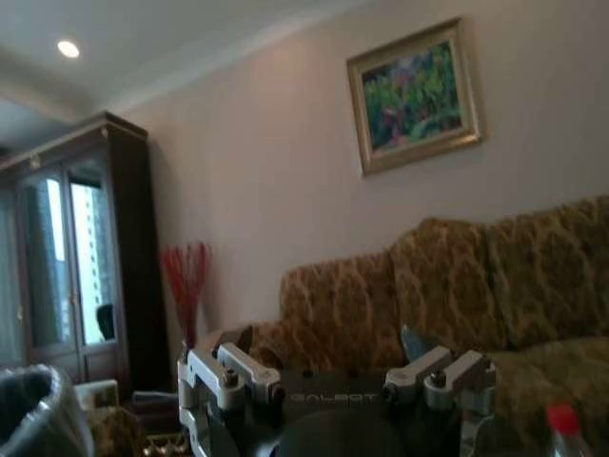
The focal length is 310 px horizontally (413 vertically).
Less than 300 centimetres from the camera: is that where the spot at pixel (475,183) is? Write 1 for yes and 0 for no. 1
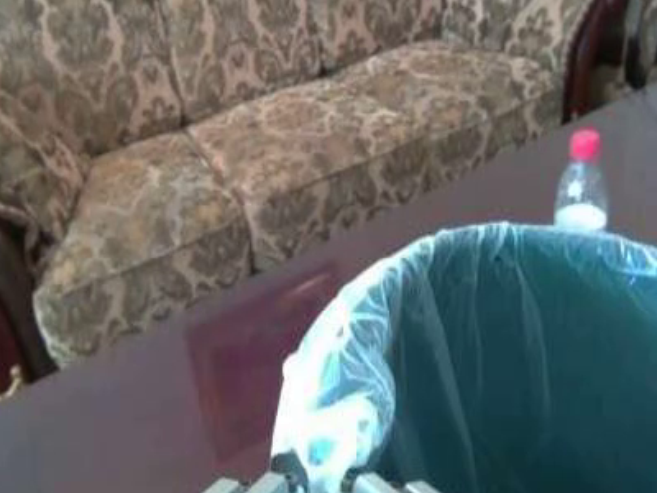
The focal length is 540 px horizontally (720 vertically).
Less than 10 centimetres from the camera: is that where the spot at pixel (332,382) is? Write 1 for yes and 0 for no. 0
